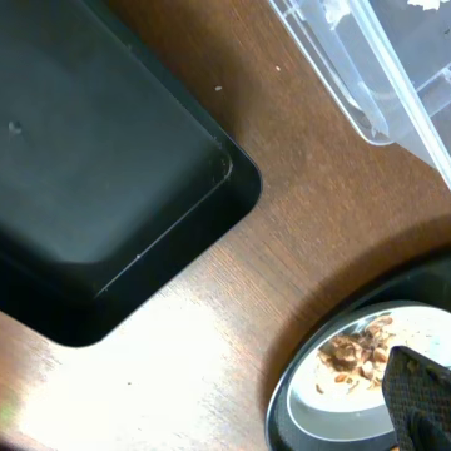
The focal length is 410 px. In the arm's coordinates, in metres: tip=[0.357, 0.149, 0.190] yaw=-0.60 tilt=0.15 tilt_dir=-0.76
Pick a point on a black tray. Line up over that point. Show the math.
Black tray: at (4, 142)
Where the gripper would land: (144, 138)
Offset right in the image ≈ -0.090 m
Offset up in the image ≈ 0.000 m
Image right, in the arm's axes = (cos(yaw), sin(yaw)) = (cos(-0.60), sin(-0.60)) = (0.825, -0.565)
Image up, in the arm's axes = (-sin(yaw), cos(yaw)) = (0.565, 0.825)
Move = offset right × image right + offset up × image up = -0.090 × (0.825, -0.565) + 0.000 × (0.565, 0.825) = (-0.074, 0.051) m
New position = tip + move = (0.357, 0.149) + (-0.074, 0.051) = (0.283, 0.200) m
Distance to move = √((-0.074)² + 0.051²) = 0.090 m
Lined up before the move (within 0.02 m)? 0.090 ≥ 0.02, so no
